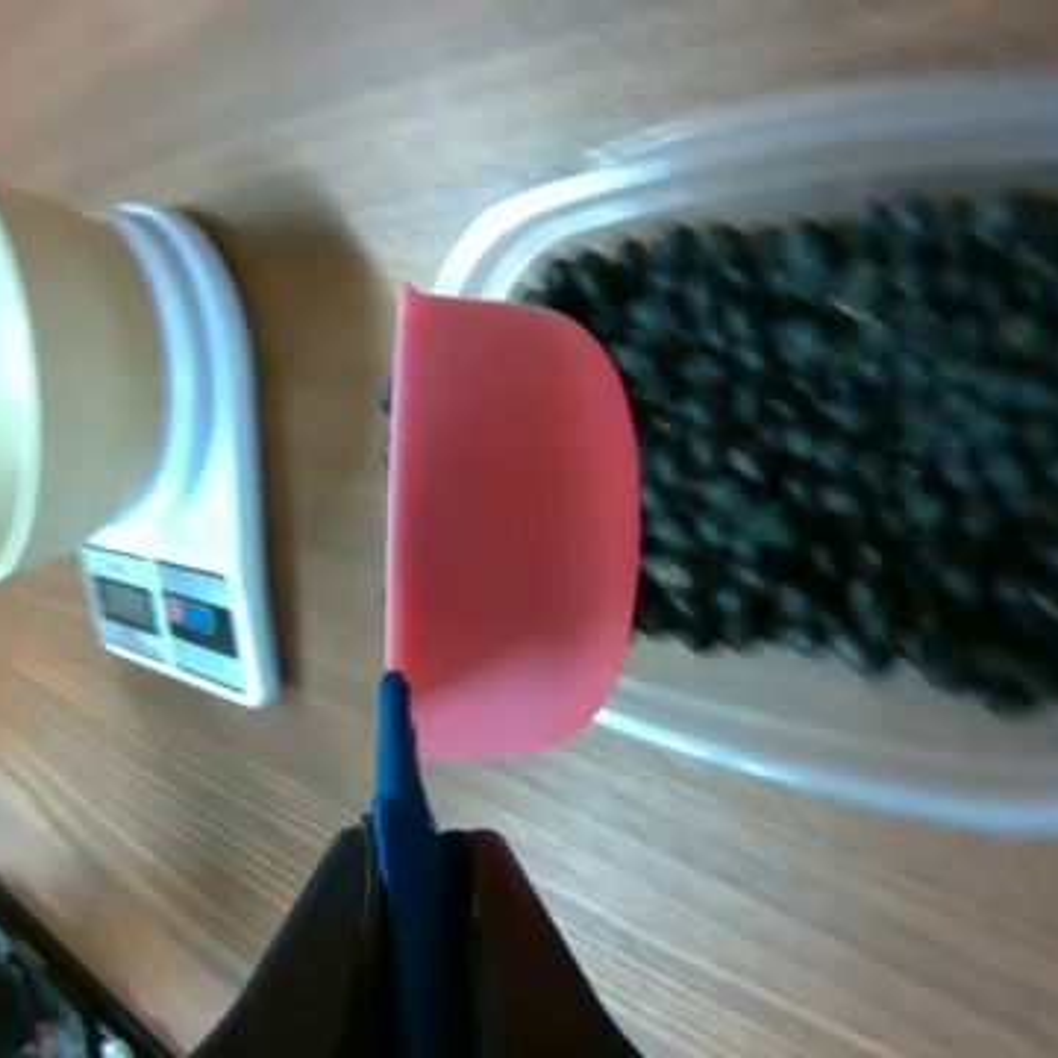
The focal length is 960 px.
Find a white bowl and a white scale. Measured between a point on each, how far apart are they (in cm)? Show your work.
White bowl: at (39, 474), depth ≈ 33.9 cm
White scale: at (177, 556), depth ≈ 43.2 cm
Difference in the image plane ≈ 4.1 cm
Depth difference = 43.2 − 33.9 = 9.3 cm
Distance = √(difference in the image plane² + depth difference²) = √(4.1² + 9.3²) = 10.2 cm
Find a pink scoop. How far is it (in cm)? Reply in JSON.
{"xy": [465, 512], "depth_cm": 12.6}
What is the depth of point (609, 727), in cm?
29.2
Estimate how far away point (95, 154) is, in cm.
48.7
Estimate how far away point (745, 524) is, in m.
0.204
